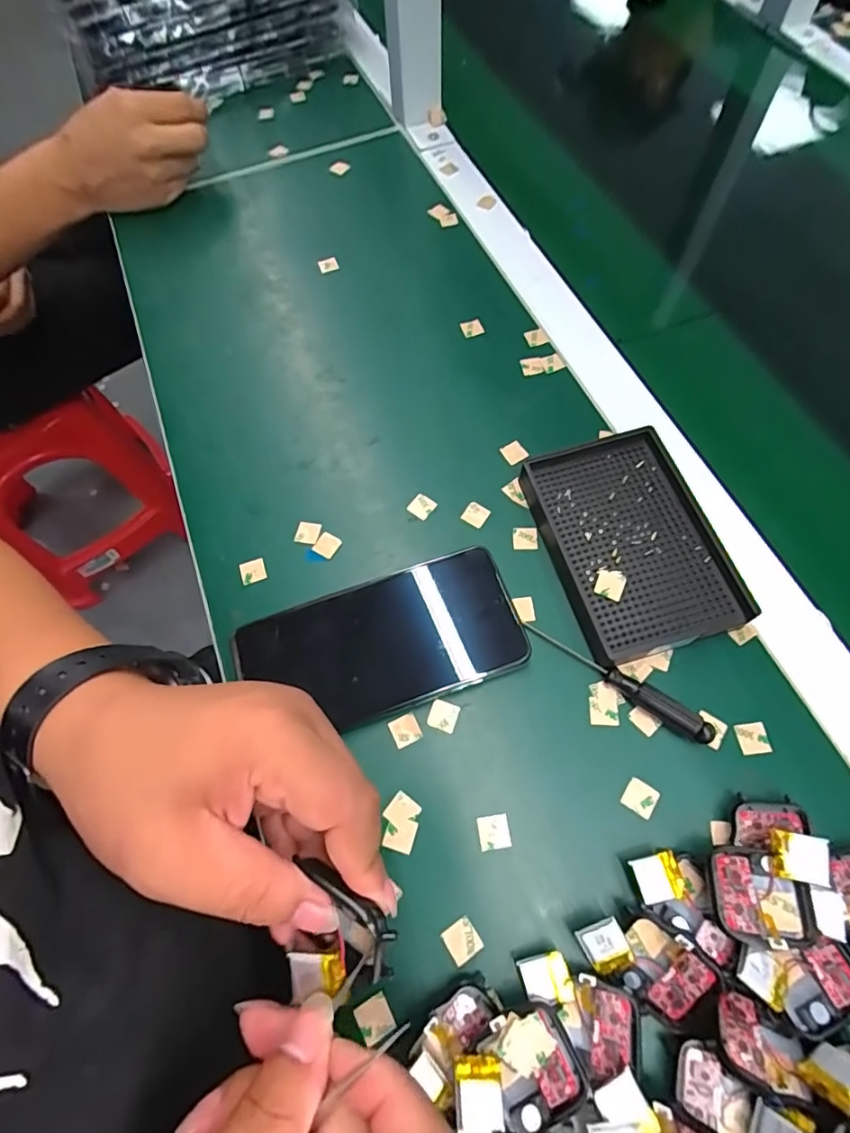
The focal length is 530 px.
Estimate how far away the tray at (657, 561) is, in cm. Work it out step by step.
Edge pixels: (593, 442), (680, 645)
Actual span parallel to the image plane ≈ 13.7 cm
Span in pixels = √((680 - 593)² + (645 - 442)²) = 221 px
Distance from the camera = focal length · actual span / span in pixels = 530 · 13.7 / 221 = 32.9 cm
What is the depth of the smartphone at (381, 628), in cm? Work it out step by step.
Edge pixels: (240, 676), (503, 583)
Actual span parallel to the image plane ≈ 16.3 cm
Span in pixels = √((503 - 240)² + (676 - 583)²) = 279 px
Distance from the camera = focal length · actual span / span in pixels = 530 · 16.3 / 279 = 31.0 cm
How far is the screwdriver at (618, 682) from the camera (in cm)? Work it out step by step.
Edge pixels: (526, 623), (713, 741)
Actual span parallel to the image plane ≈ 12.4 cm
Span in pixels = √((713 - 526)² + (741 - 623)²) = 221 px
Distance from the camera = focal length · actual span / span in pixels = 530 · 12.4 / 221 = 29.7 cm
